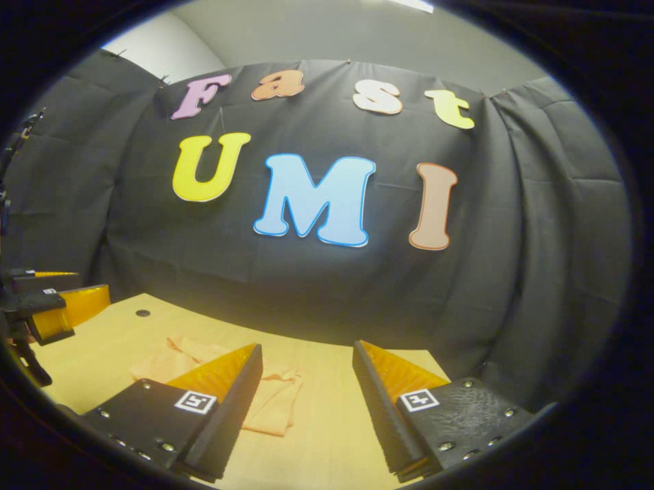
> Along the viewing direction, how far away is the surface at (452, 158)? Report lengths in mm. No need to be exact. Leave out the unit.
612
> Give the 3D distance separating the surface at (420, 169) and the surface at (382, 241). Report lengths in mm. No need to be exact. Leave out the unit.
297
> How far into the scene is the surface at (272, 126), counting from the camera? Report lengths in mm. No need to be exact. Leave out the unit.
639
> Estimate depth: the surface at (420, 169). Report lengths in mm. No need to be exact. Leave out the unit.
614
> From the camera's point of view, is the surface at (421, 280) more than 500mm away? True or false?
true
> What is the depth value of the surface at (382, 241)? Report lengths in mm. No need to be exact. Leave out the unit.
631
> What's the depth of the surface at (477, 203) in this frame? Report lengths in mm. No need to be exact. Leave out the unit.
613
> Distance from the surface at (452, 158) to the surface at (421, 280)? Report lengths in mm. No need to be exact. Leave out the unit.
486
